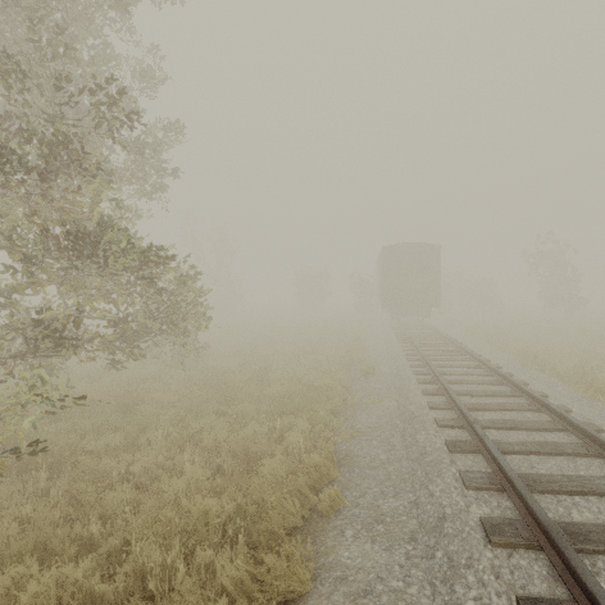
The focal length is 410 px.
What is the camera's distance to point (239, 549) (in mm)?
3951

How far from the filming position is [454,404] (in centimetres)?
756

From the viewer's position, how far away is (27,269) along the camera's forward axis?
208 inches

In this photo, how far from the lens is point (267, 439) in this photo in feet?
22.5

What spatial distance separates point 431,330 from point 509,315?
17888 millimetres

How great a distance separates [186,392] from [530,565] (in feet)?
28.1

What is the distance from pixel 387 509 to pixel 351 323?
26.1m

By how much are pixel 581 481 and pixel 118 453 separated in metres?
6.93

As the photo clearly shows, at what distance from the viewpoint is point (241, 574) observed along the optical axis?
375cm

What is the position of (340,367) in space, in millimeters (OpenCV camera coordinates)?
(1329, 2241, 13969)

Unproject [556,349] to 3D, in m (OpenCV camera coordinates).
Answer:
(10.27, 1.91, 16.00)

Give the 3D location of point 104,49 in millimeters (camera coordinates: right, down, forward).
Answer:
(-4434, -5691, 9580)

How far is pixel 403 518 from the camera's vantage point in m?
4.25

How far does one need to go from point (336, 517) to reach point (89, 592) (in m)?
2.45

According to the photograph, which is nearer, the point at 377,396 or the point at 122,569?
the point at 122,569

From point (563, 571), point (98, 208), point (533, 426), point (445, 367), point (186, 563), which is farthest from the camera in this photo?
point (445, 367)

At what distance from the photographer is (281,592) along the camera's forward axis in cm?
345

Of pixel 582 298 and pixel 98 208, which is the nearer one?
pixel 98 208

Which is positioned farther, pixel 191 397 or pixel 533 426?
pixel 191 397

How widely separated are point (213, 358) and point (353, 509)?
11.3 m

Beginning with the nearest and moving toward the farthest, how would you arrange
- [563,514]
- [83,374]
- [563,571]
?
[563,571]
[563,514]
[83,374]
